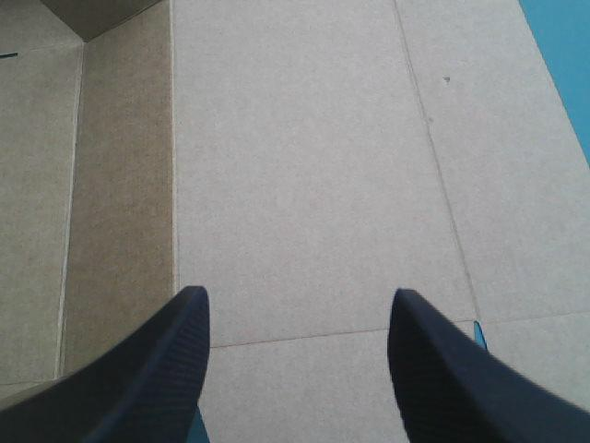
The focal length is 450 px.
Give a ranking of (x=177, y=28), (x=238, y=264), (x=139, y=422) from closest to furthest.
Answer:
(x=139, y=422) < (x=238, y=264) < (x=177, y=28)

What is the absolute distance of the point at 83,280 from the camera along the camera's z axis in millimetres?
321

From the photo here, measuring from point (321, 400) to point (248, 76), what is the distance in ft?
0.814

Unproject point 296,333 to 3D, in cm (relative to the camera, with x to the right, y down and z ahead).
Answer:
(0.1, 8.3, 28.5)

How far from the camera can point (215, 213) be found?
1.055 feet

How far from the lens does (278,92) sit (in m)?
0.365

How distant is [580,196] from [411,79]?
0.477ft

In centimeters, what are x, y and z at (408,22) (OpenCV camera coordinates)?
(9.6, -14.8, 38.3)

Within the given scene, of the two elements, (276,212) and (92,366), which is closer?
(92,366)

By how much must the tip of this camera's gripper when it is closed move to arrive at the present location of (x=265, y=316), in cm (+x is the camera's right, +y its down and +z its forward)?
(-1.9, 4.2, 16.7)

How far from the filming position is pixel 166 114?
343 mm

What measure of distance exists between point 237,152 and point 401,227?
0.132 meters

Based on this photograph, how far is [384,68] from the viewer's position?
0.367m

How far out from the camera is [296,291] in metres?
0.296

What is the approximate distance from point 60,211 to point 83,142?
0.060 meters

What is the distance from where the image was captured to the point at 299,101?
1.184ft

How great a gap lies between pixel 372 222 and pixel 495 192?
8.8 cm

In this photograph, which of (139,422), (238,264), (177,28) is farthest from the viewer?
(177,28)

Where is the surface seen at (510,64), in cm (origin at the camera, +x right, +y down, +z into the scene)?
(16.8, -10.6, 35.7)

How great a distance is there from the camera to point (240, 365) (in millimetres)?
277

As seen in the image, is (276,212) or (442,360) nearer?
(442,360)

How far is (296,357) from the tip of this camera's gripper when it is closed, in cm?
16.8

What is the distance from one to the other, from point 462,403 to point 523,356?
0.779 feet

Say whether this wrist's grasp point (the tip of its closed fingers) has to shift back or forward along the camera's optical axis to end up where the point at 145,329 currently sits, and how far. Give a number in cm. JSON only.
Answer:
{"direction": "back", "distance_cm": 2.8}

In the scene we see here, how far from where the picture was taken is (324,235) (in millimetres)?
312

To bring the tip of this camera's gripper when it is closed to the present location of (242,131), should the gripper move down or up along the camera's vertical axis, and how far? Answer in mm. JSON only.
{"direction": "up", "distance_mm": 85}

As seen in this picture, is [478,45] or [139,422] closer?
[139,422]
